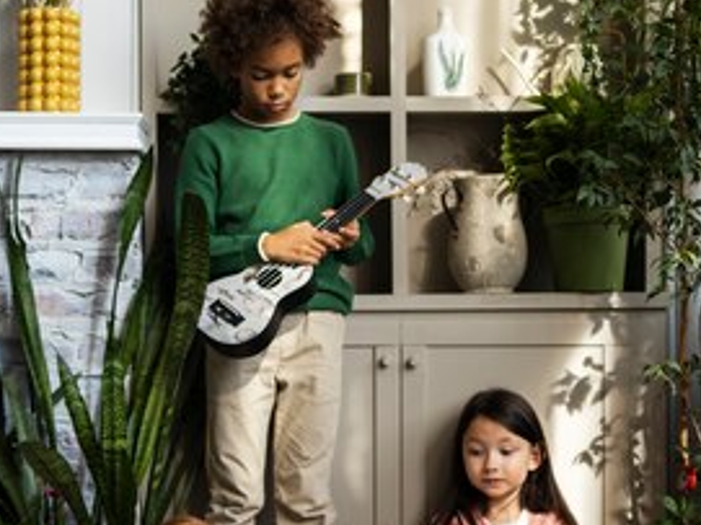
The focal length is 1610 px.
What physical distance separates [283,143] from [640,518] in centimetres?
116

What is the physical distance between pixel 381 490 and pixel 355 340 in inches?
13.7

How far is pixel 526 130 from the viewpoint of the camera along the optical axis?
384 centimetres

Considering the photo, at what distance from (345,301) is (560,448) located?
595 mm

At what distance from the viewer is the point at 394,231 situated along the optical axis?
3.76 metres

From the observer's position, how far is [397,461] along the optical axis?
12.0 feet

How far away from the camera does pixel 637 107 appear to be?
346cm

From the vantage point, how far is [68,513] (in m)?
3.58

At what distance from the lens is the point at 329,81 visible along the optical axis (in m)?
4.01

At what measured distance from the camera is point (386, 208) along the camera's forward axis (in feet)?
12.8

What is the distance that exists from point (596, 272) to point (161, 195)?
1.04 m

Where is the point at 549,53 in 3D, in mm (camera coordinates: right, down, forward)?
(482, -508, 4016)

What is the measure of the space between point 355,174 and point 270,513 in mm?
795

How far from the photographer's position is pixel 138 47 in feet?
12.4

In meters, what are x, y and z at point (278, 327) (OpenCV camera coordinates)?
(-0.16, 0.14, 3.47)

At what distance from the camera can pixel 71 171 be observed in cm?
367

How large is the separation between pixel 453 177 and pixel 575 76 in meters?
0.43

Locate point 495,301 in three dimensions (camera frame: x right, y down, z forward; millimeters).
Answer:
(327, 89, 3690)
